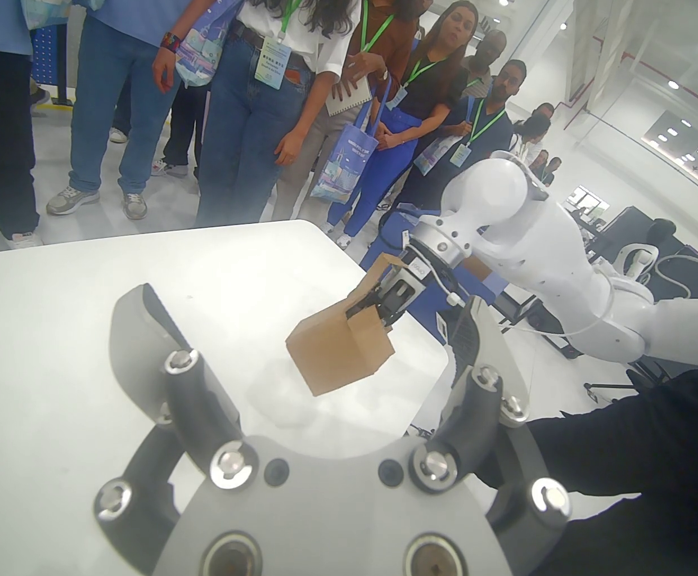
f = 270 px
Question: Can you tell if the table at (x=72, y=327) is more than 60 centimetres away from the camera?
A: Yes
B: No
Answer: B

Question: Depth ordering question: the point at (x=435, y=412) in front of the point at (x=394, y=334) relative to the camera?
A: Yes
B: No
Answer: B

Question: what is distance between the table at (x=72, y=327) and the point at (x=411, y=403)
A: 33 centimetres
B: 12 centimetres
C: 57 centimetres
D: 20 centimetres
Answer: C

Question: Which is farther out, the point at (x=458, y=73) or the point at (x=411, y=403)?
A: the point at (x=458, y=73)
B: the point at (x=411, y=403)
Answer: A

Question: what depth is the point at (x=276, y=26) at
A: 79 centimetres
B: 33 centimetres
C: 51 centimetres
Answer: A

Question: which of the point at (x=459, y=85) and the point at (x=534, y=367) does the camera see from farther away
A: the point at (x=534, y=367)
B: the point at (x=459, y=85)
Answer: A

